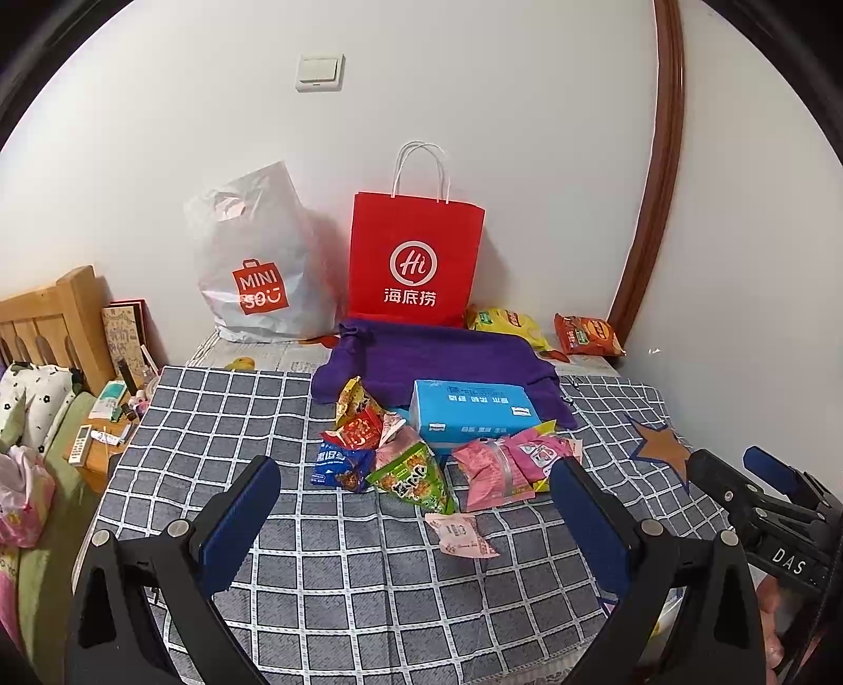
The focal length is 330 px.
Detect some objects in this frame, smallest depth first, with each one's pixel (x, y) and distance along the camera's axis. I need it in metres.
pink snack packet: [458, 534], 0.269 m
green snack bag: [415, 477], 0.308 m
pink snack packet: [494, 479], 0.320 m
pink snack packet: [535, 453], 0.323 m
blue snack packet: [336, 466], 0.329 m
pink snack packet: [406, 437], 0.352 m
red snack packet: [363, 431], 0.368 m
blue cardboard box: [448, 415], 0.372 m
pink snack packet: [392, 422], 0.373 m
yellow snack bag: [352, 400], 0.382 m
white plastic bag: [261, 271], 0.486 m
red paper bag: [413, 260], 0.559 m
purple cloth: [388, 358], 0.565 m
yellow snack bag: [496, 320], 0.669 m
red snack packet: [577, 335], 0.700 m

